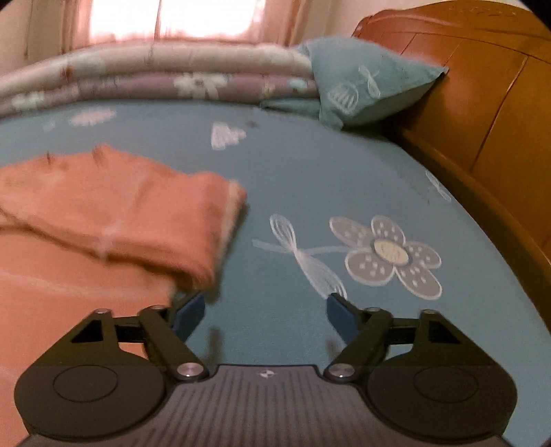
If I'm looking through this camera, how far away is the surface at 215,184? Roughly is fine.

About 0.28m.

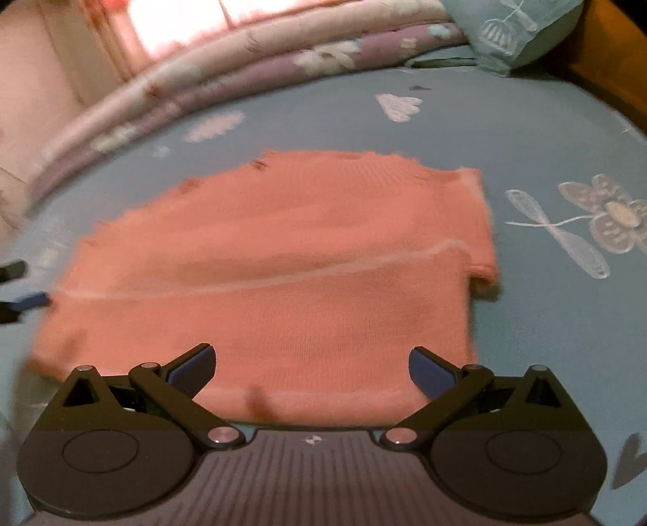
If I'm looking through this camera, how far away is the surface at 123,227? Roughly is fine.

About 0.35m.

